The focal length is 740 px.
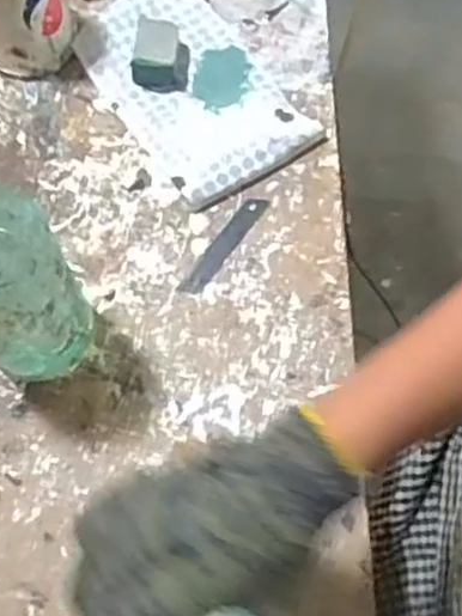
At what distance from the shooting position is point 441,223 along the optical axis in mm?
1612

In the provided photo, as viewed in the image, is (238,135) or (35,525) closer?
(35,525)

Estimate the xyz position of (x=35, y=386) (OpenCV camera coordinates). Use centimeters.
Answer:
(-14.4, 5.9, 54.6)

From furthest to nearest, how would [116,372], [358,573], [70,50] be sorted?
[70,50]
[116,372]
[358,573]

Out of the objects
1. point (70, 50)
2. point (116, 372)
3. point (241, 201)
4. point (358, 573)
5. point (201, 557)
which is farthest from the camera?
point (70, 50)

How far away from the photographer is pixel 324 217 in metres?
0.594

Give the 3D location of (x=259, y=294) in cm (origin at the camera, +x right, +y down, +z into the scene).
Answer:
(2.2, -0.9, 57.0)

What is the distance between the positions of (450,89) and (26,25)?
4.525 ft

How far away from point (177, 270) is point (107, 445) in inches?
5.76

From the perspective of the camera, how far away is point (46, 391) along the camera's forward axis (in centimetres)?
54.5

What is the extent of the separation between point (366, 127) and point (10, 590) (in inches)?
54.89

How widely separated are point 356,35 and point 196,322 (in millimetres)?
1407

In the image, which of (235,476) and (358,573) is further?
(358,573)

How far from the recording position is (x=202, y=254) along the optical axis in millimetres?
585

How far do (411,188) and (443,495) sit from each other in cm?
118.1

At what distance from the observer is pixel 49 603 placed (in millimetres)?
482

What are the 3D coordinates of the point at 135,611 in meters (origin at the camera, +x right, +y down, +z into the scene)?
(-0.041, 0.132, 0.311)

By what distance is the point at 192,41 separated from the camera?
2.213 feet

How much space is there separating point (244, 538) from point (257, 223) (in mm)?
330

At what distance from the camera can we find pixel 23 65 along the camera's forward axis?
0.655 metres

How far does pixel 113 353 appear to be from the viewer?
1.824 feet

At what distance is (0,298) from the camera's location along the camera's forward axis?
423 mm

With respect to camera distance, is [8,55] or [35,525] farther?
[8,55]
